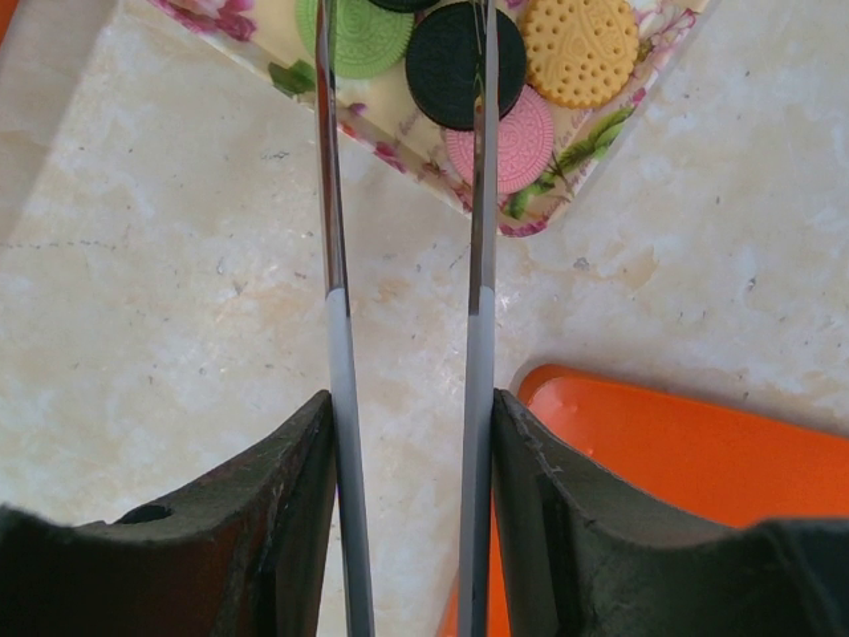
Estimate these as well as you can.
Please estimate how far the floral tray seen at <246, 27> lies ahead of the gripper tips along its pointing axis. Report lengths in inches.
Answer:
5.7 inches.
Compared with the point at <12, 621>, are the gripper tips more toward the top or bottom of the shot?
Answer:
Top.
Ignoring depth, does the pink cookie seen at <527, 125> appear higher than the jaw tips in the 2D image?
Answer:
Yes.
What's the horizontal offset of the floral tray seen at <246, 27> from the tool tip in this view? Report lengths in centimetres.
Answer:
Left 6.6 centimetres.
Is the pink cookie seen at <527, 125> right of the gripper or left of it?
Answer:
Right.
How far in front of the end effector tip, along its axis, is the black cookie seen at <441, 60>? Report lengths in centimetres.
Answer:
13.0 centimetres.
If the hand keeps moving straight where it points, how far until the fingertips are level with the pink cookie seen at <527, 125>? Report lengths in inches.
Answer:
5.1 inches.
